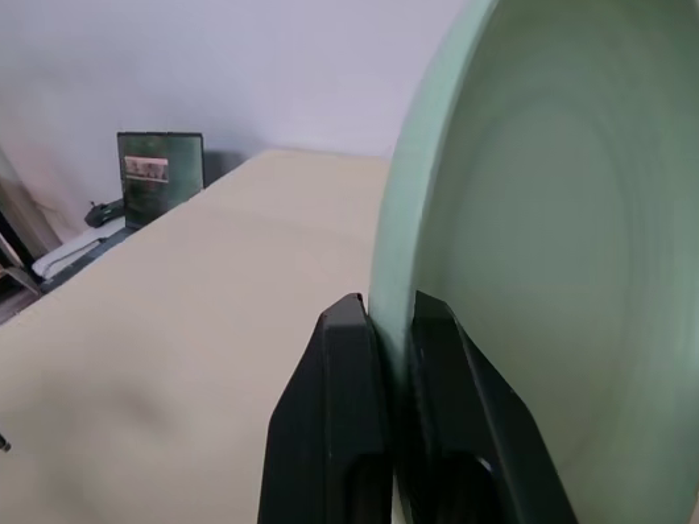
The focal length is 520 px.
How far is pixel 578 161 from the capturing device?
0.515ft

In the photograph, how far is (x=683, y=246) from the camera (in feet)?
0.615

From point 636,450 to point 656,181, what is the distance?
9.2 cm

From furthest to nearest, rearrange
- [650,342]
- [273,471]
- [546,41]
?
[650,342] > [546,41] > [273,471]

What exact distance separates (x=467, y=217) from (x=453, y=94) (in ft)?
0.158

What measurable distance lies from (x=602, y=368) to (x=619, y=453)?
0.028 meters

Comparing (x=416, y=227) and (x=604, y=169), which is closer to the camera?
(x=416, y=227)

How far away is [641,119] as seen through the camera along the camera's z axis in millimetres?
170

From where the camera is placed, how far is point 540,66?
13.1 centimetres

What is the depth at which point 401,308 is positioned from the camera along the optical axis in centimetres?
7.5

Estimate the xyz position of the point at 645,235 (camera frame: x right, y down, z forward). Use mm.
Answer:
(104, -9, 186)

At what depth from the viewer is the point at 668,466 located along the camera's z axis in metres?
0.178

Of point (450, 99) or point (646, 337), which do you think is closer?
point (450, 99)

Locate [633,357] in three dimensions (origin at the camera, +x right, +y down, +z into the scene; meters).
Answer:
(0.101, 0.034, 0.187)

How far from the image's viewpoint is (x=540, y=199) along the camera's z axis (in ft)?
0.472

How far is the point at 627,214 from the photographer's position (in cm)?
18.1

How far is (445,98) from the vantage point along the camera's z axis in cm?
7.6

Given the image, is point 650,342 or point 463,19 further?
point 650,342

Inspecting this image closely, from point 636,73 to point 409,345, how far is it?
133 millimetres

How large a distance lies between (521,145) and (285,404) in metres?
0.097

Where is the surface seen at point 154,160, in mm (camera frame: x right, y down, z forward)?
(-391, -204, 1031)

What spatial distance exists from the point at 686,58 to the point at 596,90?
32mm

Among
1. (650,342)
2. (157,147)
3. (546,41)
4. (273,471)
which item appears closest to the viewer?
(273,471)
